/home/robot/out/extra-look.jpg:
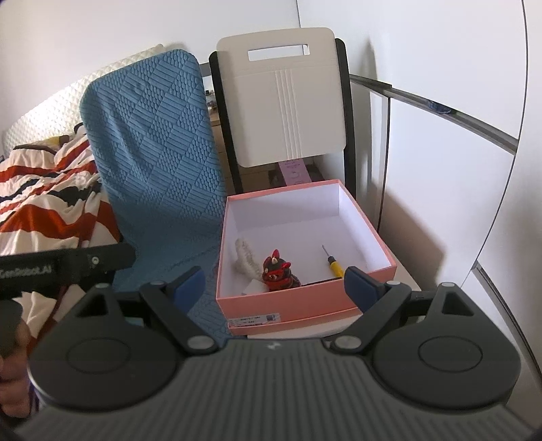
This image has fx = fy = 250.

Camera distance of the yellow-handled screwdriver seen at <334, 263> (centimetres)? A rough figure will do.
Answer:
Approx. 55 centimetres
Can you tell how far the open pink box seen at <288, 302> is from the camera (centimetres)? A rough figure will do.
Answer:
Approx. 38 centimetres
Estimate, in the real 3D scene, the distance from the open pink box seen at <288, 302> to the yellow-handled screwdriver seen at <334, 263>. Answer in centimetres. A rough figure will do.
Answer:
Approx. 20 centimetres
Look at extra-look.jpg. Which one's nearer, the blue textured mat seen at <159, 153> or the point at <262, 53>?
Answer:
The point at <262, 53>
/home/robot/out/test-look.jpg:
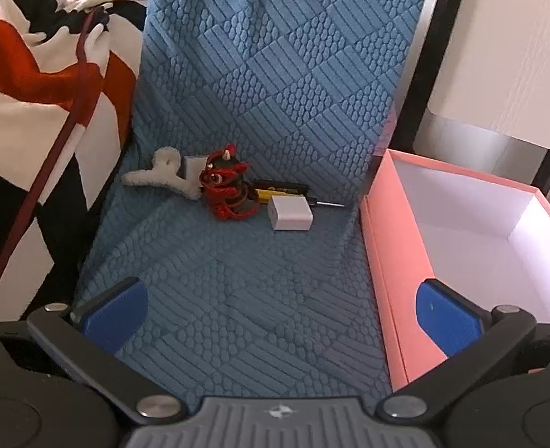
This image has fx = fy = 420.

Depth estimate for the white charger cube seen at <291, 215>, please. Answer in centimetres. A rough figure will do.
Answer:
Approx. 57 centimetres
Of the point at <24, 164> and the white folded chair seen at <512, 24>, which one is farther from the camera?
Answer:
The white folded chair seen at <512, 24>
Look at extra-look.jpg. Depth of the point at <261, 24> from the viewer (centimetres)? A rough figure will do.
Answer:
Approx. 117 centimetres
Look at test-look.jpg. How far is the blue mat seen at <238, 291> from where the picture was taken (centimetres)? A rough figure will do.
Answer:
Approx. 48 centimetres
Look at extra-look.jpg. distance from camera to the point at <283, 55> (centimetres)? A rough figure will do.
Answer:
Approx. 51 centimetres
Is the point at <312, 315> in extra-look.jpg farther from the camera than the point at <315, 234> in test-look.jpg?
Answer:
Nope
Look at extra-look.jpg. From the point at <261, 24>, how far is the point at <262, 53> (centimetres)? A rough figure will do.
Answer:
Approx. 98 centimetres
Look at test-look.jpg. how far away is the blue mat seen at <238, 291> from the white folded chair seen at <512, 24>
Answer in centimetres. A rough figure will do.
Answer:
Approx. 53 centimetres
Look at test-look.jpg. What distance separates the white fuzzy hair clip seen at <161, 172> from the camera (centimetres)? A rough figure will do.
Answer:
Approx. 55 centimetres
